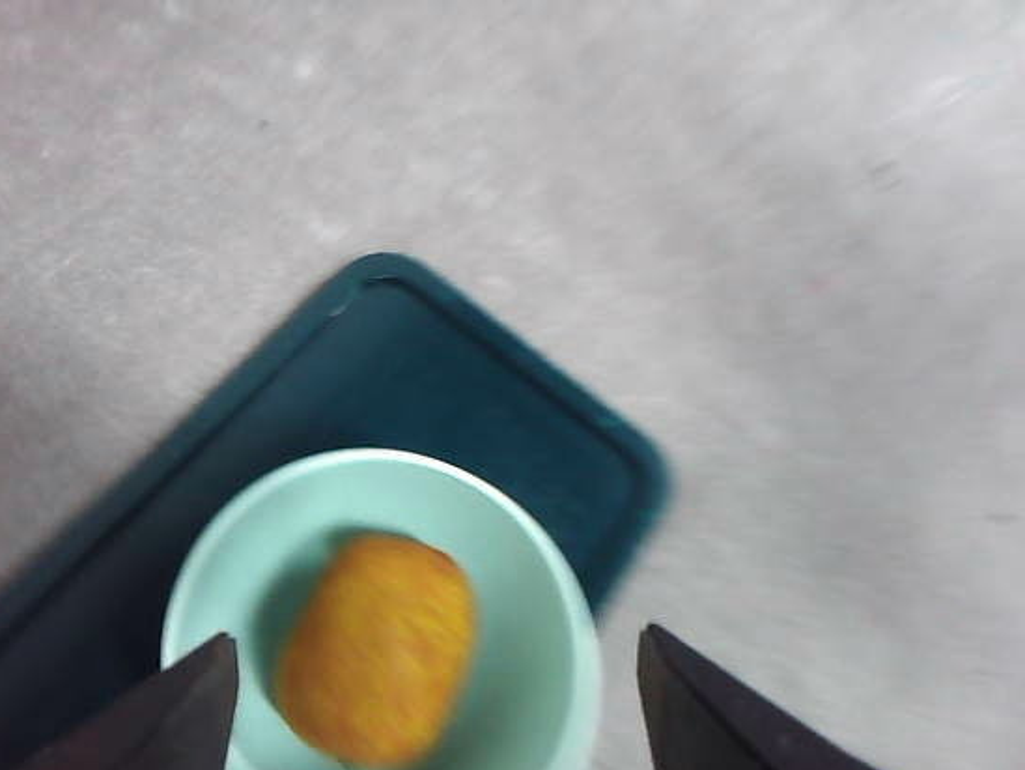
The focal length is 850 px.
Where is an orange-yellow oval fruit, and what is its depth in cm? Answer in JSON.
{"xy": [376, 655], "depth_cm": 25.4}
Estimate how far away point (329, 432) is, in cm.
32.5
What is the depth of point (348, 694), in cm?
25.1
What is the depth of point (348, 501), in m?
0.279
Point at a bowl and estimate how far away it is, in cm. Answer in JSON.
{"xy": [529, 718], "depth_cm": 26.6}
